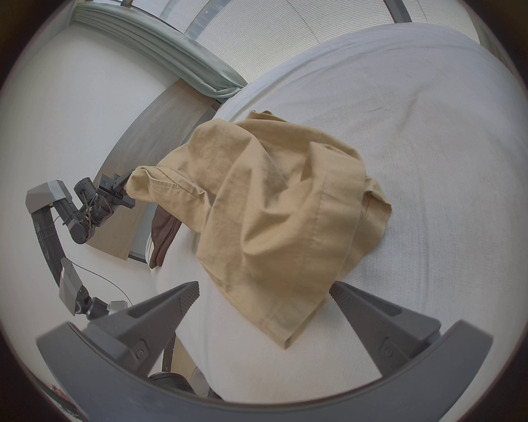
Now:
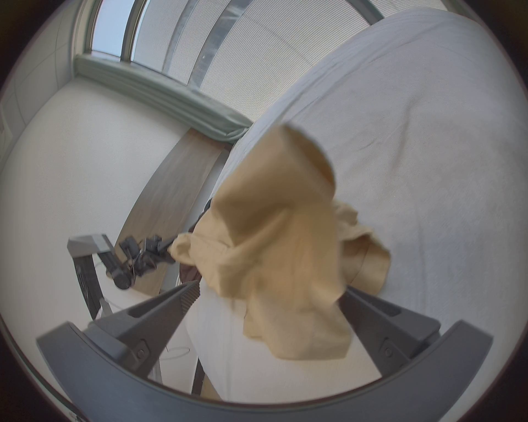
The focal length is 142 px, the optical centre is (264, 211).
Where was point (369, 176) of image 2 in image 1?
[375, 133]
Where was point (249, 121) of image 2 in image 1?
[244, 81]
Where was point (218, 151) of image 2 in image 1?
[204, 107]
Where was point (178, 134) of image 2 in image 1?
[165, 84]
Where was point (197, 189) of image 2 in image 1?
[177, 144]
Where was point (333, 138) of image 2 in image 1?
[341, 100]
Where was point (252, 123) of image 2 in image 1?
[246, 83]
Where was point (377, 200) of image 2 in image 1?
[382, 152]
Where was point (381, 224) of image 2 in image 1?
[385, 172]
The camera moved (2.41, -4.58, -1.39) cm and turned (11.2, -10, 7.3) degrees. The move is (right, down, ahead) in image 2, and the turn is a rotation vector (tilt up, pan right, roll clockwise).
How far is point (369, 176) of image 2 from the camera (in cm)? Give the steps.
In image 1: (375, 133)
Lens distortion: too large to triangulate
Depth: about 13.7 cm
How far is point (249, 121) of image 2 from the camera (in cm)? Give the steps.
In image 1: (244, 81)
Lens distortion: too large to triangulate
Depth: about 118.9 cm
